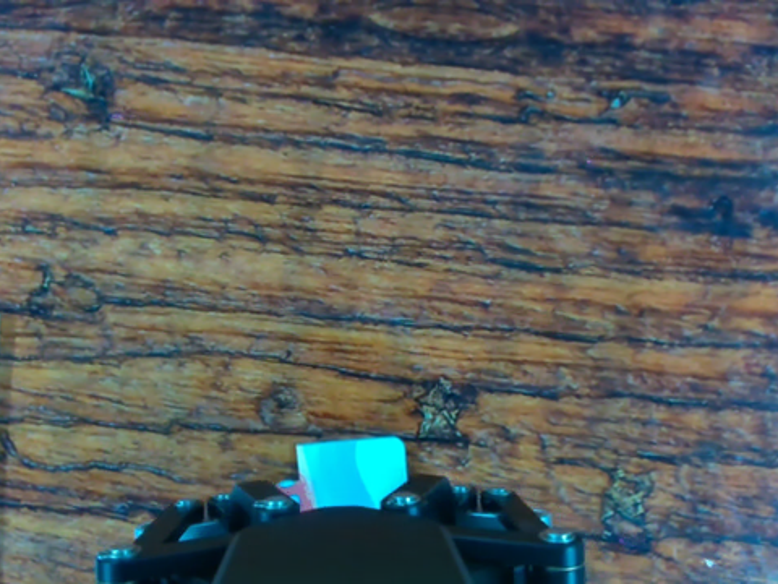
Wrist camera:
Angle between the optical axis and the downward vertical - 3°
